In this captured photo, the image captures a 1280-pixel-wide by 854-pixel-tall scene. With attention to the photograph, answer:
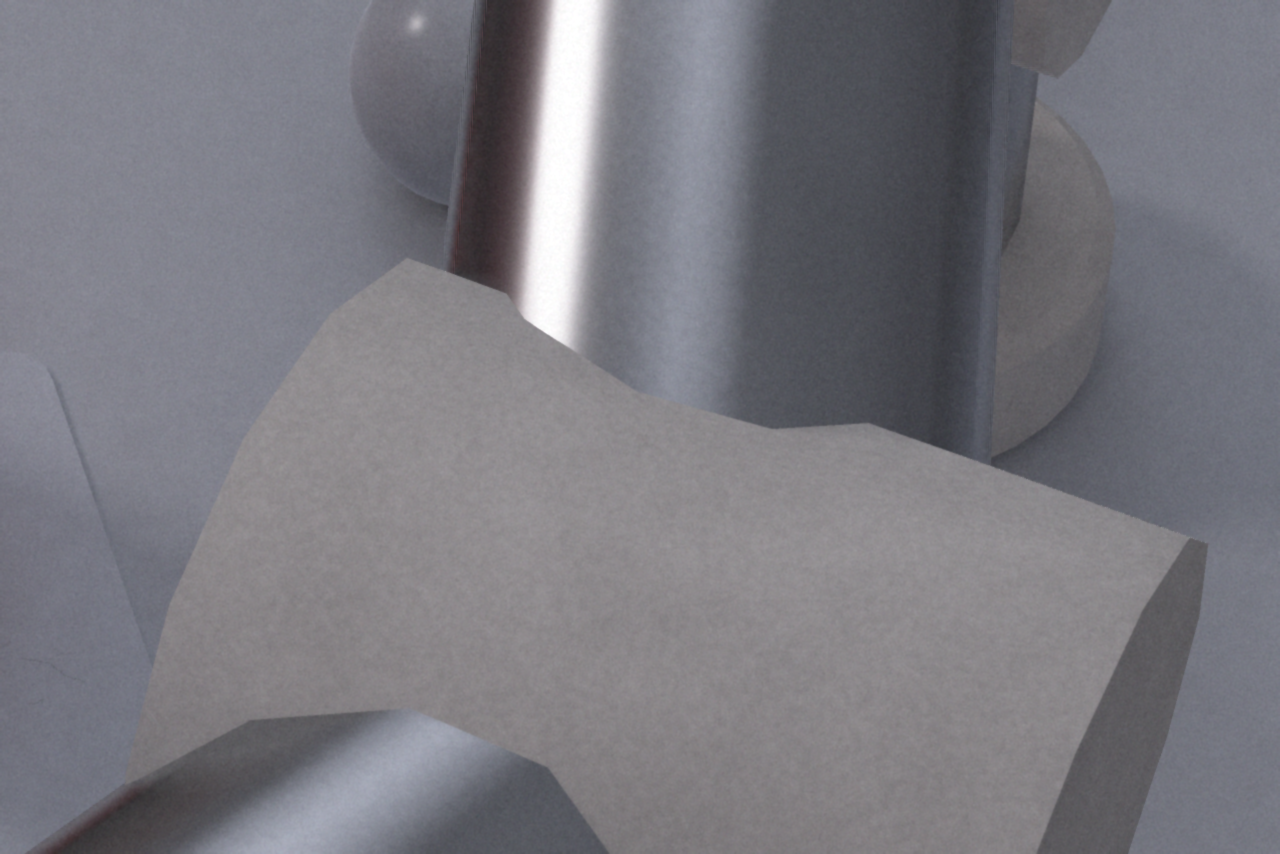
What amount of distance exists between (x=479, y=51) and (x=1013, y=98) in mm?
336

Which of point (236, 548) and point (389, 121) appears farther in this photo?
point (389, 121)

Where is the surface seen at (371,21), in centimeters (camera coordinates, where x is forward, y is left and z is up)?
(75.0, 5.6, 8.4)

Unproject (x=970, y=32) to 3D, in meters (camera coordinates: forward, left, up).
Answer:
(0.356, -0.033, 0.039)

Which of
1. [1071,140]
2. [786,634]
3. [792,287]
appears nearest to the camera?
[786,634]

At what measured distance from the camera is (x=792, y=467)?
318 millimetres

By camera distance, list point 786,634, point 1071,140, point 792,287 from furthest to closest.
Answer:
point 1071,140 > point 792,287 > point 786,634

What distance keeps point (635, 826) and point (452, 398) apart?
0.142 feet

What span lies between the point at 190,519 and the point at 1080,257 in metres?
0.19

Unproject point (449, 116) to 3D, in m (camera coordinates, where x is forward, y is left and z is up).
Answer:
(0.739, 0.039, 0.064)

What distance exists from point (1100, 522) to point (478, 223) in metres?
0.07

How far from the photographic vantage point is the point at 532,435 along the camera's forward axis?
319 millimetres

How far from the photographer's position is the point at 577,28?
347mm

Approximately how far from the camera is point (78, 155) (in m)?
0.79

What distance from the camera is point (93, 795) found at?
0.68m

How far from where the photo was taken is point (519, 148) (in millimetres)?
346

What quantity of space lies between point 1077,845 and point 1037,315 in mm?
399

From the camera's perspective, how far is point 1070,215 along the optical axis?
2.398 ft

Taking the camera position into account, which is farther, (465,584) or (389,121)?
(389,121)

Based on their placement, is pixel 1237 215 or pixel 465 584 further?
pixel 1237 215

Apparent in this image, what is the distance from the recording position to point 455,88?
2.417 ft

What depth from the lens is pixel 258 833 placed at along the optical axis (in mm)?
301
